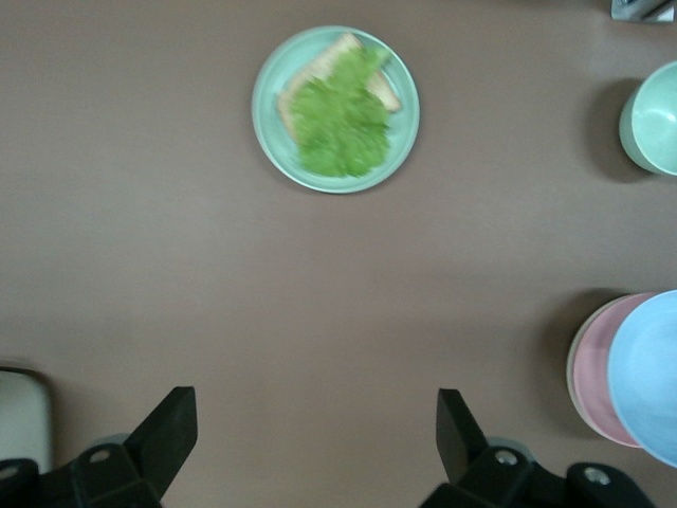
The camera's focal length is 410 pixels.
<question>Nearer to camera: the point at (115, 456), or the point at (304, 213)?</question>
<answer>the point at (115, 456)</answer>
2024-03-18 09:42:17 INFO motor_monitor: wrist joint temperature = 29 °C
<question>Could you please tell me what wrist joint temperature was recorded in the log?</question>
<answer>The recorded wrist joint temperature was 29 °C.</answer>
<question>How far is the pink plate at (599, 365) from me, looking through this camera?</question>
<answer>48.4 centimeters</answer>
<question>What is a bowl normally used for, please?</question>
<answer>Holding food such as soup or cereal</answer>
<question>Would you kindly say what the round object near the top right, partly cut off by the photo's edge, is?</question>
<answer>A bowl</answer>
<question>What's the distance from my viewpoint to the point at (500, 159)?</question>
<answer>52.8 centimeters</answer>
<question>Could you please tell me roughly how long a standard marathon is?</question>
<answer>About 42.2 kilometres</answer>
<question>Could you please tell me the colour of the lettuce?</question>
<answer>Bright green</answer>
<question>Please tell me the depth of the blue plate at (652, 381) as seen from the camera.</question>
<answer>48.0 centimeters</answer>
